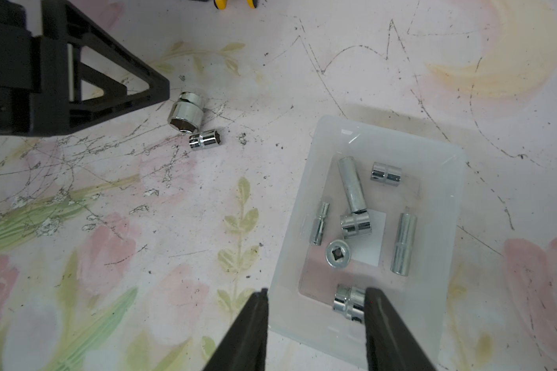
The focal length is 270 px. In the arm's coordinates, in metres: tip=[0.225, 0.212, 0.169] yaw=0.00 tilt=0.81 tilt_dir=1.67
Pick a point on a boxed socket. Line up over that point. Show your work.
Boxed socket: pixel (348, 301)
Going straight down, the gripper lands at: (332, 274)
Gap right in the picture ≈ 0.013 m
Gap up in the picture ≈ -0.020 m
Picture right, in the arm's axes = (cos(yaw), sin(yaw)) = (cos(0.00), sin(0.00)) = (1.000, 0.000)
Picture up, in the arm's axes = (-sin(yaw), cos(yaw)) = (0.000, 1.000)
Move = gap right × picture right + gap up × picture up = 0.013 × (1.000, 0.000) + (-0.020) × (0.000, 1.000) = (0.013, -0.020) m
New position = tip + move = (0.225, 0.212) + (0.013, -0.020) = (0.238, 0.192) m
Length of the move = √(0.013² + (-0.020)²) = 0.024 m
Already lined up (within 0.02 m)? 0.024 ≥ 0.02, so no
